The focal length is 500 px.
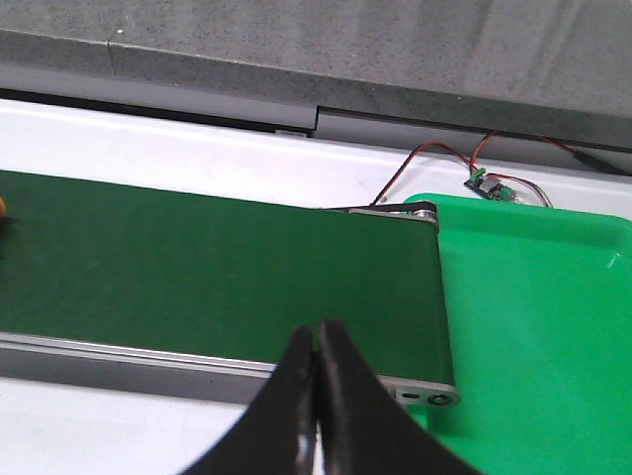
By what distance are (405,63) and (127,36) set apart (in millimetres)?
302

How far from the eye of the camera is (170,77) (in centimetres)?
53.4

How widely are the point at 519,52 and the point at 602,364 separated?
36.9 cm

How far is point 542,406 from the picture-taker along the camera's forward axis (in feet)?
1.301

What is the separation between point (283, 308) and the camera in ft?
1.175

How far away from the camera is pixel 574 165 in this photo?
606mm

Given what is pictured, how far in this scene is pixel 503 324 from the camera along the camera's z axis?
0.445m

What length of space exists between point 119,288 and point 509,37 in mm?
546

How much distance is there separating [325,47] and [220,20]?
127mm

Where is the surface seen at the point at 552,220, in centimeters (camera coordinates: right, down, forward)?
(23.7, -1.7, 50.2)

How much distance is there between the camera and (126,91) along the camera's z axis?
0.563 m

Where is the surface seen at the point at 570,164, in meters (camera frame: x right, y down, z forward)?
(0.307, -0.088, 0.605)

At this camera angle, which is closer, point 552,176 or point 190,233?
point 190,233

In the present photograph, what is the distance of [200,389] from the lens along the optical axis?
363 mm

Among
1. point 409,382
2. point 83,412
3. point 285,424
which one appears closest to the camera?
point 285,424

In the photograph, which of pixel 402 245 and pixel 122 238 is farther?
pixel 402 245

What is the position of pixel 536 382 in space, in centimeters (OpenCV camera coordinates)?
(17.9, 11.8, 41.0)

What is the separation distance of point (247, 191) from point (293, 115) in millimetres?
117

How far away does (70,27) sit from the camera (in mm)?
524

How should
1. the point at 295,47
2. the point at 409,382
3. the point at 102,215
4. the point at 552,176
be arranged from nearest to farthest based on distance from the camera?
the point at 409,382, the point at 102,215, the point at 295,47, the point at 552,176

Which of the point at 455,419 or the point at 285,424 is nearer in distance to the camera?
the point at 285,424

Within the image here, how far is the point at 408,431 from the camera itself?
2.80 inches

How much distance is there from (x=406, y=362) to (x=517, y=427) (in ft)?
0.384
